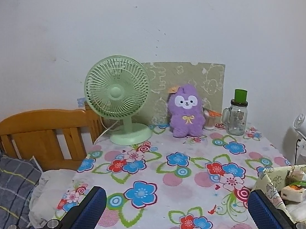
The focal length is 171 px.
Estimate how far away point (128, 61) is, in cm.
46.1
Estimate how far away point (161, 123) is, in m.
0.80
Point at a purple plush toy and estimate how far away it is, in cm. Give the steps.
Pixel: (186, 112)
Edge pixels: (169, 113), (202, 109)
Apparent size = √((202 - 169)² + (113 - 109)²) = 33 px
Actual size ≈ 13.6 cm
Distance = focal length × actual size / apparent size = 171 × 13.6 / 33 = 70.5 cm
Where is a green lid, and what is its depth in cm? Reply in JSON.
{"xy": [240, 96], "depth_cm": 62.5}
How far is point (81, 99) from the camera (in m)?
0.70
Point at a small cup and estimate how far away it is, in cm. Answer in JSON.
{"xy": [209, 120], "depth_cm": 71.9}
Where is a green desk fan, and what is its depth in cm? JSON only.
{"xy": [118, 96], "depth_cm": 49.1}
